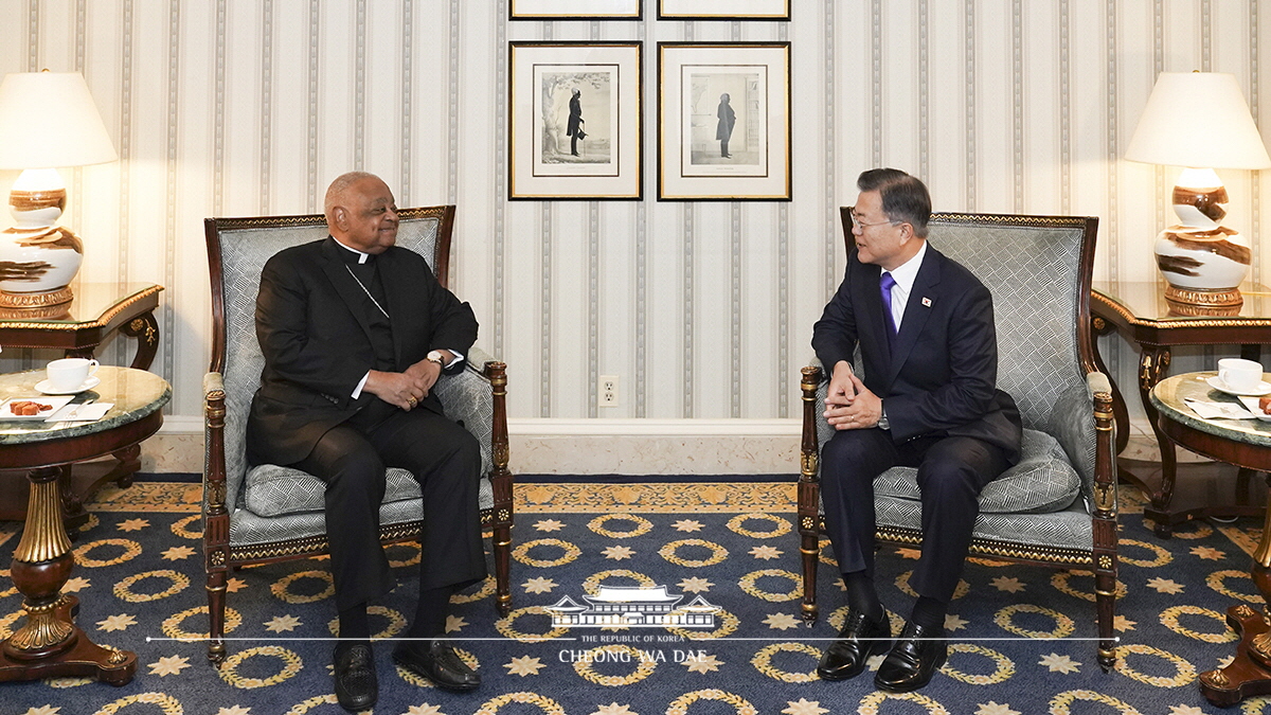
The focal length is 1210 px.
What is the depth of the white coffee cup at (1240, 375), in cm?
341.0
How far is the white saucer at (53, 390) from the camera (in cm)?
337.5
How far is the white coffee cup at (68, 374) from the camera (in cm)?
336.1
